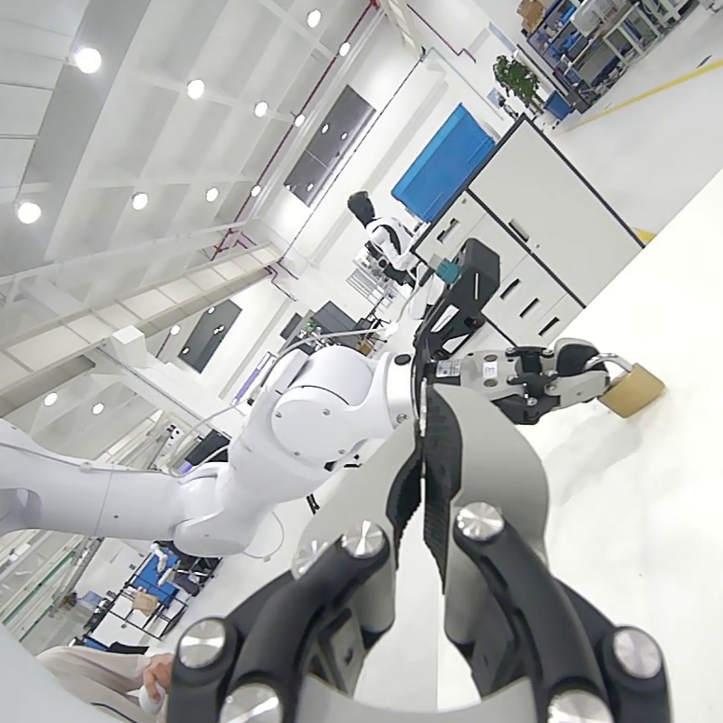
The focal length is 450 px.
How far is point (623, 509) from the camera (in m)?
0.331
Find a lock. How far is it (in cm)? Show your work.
Position in the image: (633, 389)
Endpoints: (606, 406), (635, 365)
Size in the image = √((635 - 606)² + (406 - 365)²) = 50 px
Physical size ≈ 4.1 cm
Depth = focal length · physical size / size in the image = 450 · 4.1 / 50 = 36.9 cm
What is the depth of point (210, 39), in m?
3.943
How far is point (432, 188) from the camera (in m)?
2.262
